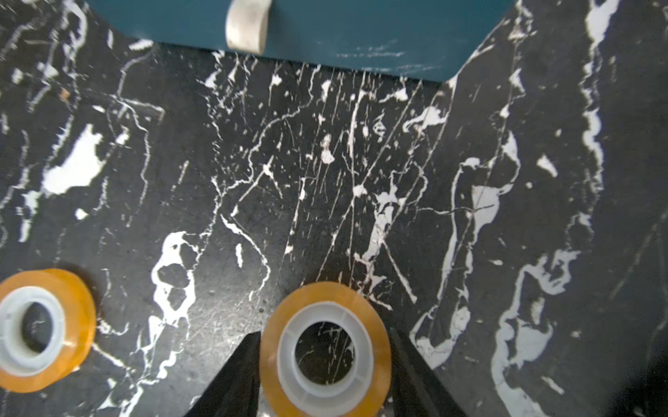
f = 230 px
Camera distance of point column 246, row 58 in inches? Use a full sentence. In this image, the depth of point column 246, row 58 is roughly 5.1 inches.
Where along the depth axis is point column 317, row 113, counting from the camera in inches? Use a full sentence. Point column 317, row 113 is at a depth of 4.9 inches.
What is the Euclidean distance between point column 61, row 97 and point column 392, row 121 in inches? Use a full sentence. A straight line from point column 61, row 97 to point column 392, row 121 would be 7.4 inches long.
